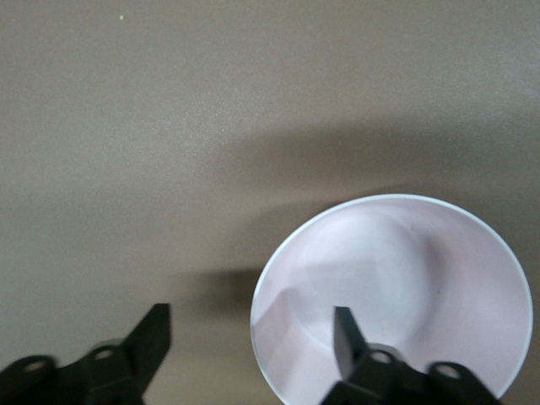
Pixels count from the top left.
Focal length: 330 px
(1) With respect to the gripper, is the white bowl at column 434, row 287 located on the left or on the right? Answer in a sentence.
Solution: To bring the tool in line with the white bowl, nudge it right.
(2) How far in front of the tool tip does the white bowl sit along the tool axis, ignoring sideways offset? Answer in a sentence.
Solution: Looking down the gripper's axis, the fingertips are behind the white bowl by 19 mm.
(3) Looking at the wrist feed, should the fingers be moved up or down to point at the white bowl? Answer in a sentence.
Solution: In the camera picture, the vertical way to aim at the white bowl is up.
